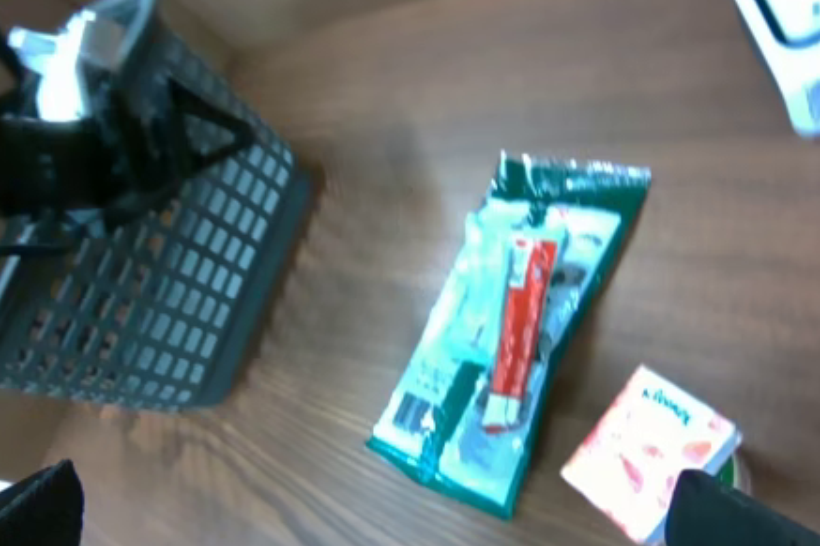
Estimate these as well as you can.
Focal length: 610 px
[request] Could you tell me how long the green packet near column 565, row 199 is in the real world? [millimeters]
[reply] 300 millimetres
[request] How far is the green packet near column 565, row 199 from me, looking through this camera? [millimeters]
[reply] 513 millimetres
